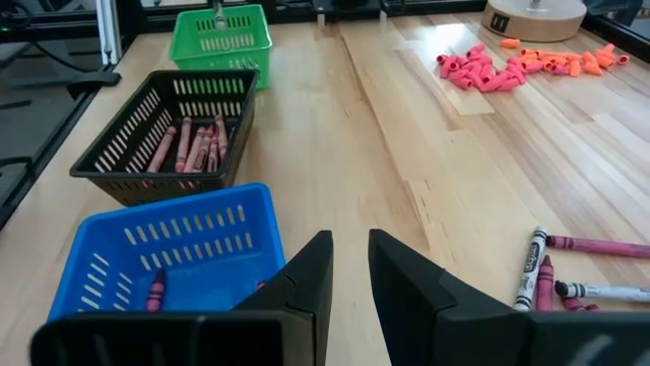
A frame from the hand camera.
Imagine someone sliding the silver-grey crayon at (538, 240) over to the blue basket at (204, 235). Right or left, in the image?
Left
To end up at the blue basket at (204, 235), should the pink crayon at (590, 245) be nudged left or right?
Left
moving the gripper 6 cm forward: do the fingertips end up past the pink crayon at (590, 245)?
No
down or up in the image to bring the gripper closer to the pink crayon at (590, 245)?
Down
